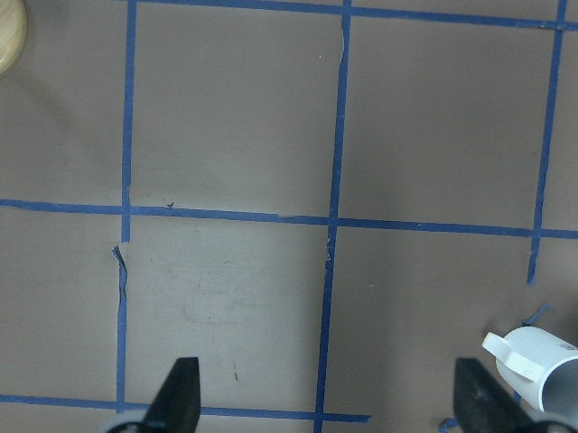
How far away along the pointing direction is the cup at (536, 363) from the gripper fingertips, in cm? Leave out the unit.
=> 24.9
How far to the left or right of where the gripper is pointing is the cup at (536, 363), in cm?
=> 23.6 right
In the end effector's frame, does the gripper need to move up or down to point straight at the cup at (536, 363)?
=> down
